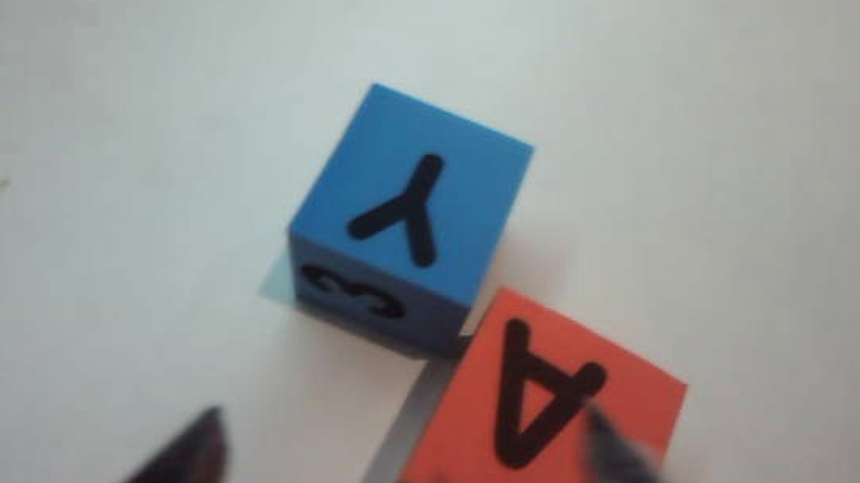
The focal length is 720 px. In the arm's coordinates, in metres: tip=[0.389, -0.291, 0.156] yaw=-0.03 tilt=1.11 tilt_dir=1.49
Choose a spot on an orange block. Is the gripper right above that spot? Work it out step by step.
Orange block: pixel (498, 459)
Where the gripper would land: below the picture
Error right in the picture: about 0.023 m
Error up in the picture: about 0.011 m
Picture right, in the arm's axes = (cos(yaw), sin(yaw)) = (cos(-0.03), sin(-0.03)) = (1.000, -0.030)
Picture up, in the arm's axes = (-sin(yaw), cos(yaw)) = (0.030, 1.000)
Move = error right * picture right + error up * picture up = 0.023 * (1.000, -0.030) + 0.011 * (0.030, 1.000) = (0.023, 0.010) m
Target = tip + move = (0.389, -0.291) + (0.023, 0.010) = (0.412, -0.281) m
Length of the move = sqrt(0.023^2 + 0.010^2) = 0.025 m
Lined up (within 0.02 m)? 0.025 >= 0.02, so no
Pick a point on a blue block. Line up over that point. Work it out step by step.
Blue block: pixel (396, 230)
Where the gripper would land: below the picture
Error right in the picture: about -0.004 m
Error up in the picture: about 0.063 m
Picture right, in the arm's axes = (cos(yaw), sin(yaw)) = (cos(-0.03), sin(-0.03)) = (1.000, -0.030)
Picture up, in the arm's axes = (-sin(yaw), cos(yaw)) = (0.030, 1.000)
Move = error right * picture right + error up * picture up = -0.004 * (1.000, -0.030) + 0.063 * (0.030, 1.000) = (-0.002, 0.063) m
Target = tip + move = (0.389, -0.291) + (-0.002, 0.063) = (0.387, -0.228) m
Length of the move = sqrt((-0.002)^2 + 0.063^2) = 0.063 m
Lined up before moving (within 0.02 m)? 0.063 >= 0.02, so no
